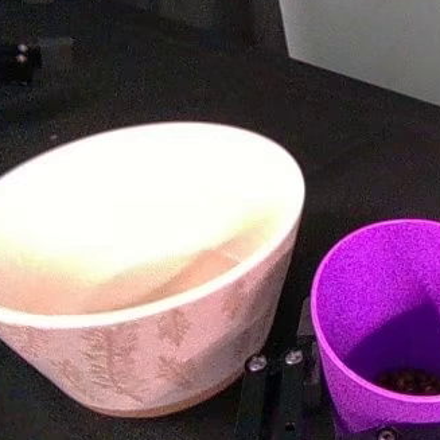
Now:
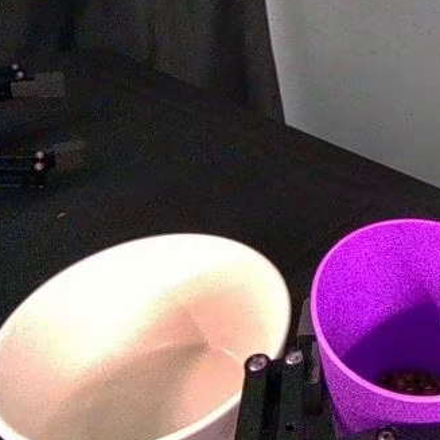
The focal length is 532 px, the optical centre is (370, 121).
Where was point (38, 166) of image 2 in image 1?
[21, 57]
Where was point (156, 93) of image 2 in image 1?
[156, 32]
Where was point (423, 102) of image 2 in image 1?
[435, 50]
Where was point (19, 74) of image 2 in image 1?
out of view
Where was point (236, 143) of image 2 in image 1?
[240, 74]
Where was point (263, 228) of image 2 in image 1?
hidden
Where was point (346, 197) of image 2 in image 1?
[359, 119]
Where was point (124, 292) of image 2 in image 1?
[114, 186]
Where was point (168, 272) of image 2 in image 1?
[164, 165]
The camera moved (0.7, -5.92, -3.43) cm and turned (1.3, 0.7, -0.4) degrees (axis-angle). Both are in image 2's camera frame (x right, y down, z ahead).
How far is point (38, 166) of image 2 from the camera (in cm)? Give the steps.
Match in image 1: (21, 57)
Lens distortion: too large to triangulate
Estimated depth ≈ 33.6 cm
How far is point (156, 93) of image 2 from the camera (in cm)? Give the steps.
Match in image 1: (156, 32)
Lens distortion: small
With the camera's turn undone = (156, 32) rotated by (-1.3, -0.7, 0.4) degrees = (150, 42)
Parallax in y = 42 − 93 = -51 px
Pixels from centre = 42 − 121 = -79 px
Depth = (focal length × move down − pixels from centre × move ahead) / parallax = (532 × (-5.92) − (-79) × (-3.43)) / (-51) = (-3149.44 − 270.97) / (-51) = -3420.41 / (-51) = 67.1 cm
